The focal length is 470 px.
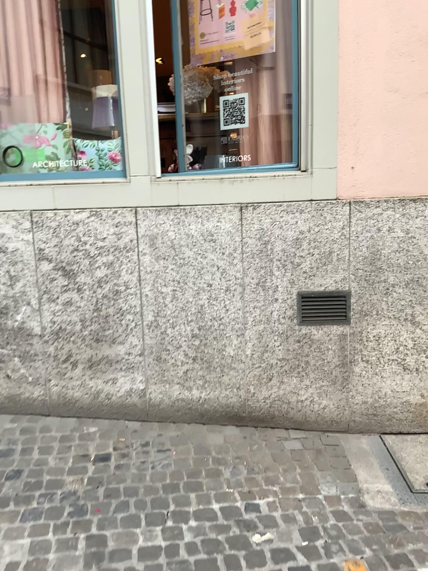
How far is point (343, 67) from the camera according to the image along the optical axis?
2.63m

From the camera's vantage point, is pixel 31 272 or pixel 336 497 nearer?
pixel 336 497

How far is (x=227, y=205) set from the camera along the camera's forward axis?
2.79m

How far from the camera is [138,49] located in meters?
2.67

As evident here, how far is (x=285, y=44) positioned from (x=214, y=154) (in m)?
0.86

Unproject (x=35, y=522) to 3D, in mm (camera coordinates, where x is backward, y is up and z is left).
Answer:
(-2053, -1049, 767)

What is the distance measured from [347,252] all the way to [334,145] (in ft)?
2.03

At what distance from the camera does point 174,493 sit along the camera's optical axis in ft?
7.48

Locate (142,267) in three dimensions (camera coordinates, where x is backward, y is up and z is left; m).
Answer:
(-2.86, 0.07, 0.42)

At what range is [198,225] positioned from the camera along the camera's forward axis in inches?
111

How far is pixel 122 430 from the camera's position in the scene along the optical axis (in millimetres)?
2848

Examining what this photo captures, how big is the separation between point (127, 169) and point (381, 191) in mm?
1513

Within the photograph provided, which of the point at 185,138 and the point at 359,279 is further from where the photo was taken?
the point at 185,138

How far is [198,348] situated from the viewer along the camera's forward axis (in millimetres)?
2924

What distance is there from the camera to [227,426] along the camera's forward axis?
2.98 meters

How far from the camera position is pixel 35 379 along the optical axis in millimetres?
3000

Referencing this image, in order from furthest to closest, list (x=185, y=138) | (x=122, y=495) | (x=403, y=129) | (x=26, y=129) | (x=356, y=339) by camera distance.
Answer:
(x=185, y=138), (x=26, y=129), (x=356, y=339), (x=403, y=129), (x=122, y=495)

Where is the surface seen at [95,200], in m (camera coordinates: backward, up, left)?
(-2.83, 0.47, 0.70)

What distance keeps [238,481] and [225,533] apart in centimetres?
37

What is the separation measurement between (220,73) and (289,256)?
1469 millimetres

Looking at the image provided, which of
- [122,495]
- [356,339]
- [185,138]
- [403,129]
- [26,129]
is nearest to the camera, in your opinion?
[122,495]

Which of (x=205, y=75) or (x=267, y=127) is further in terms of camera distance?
(x=205, y=75)

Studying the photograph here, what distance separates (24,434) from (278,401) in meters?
1.51
